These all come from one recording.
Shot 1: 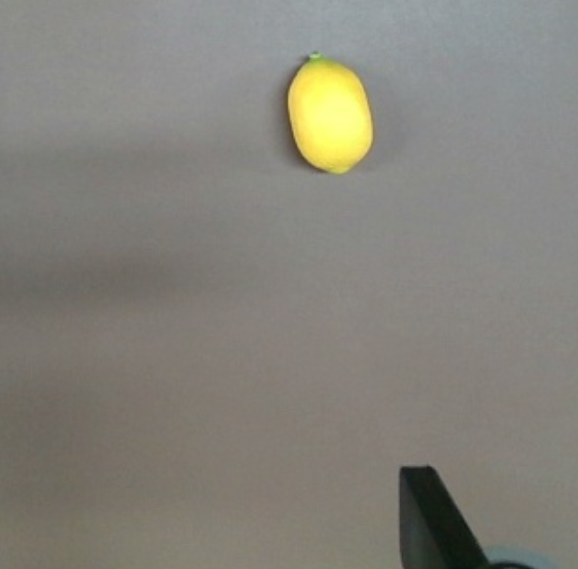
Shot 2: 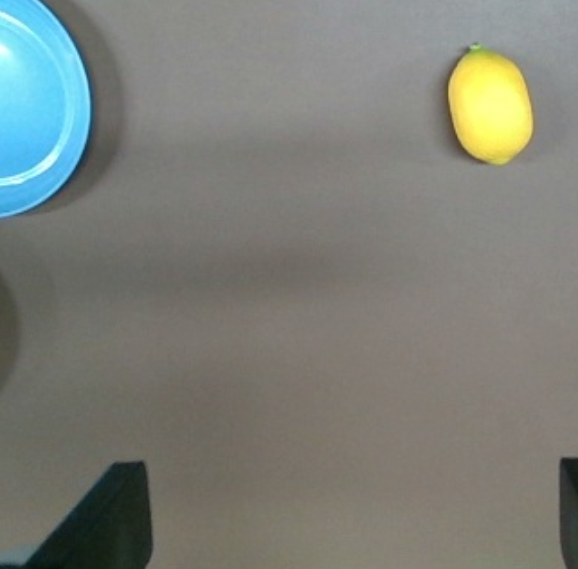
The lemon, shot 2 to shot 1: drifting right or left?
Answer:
Left
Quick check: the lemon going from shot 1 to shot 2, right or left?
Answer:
Right
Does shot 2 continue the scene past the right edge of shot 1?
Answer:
No
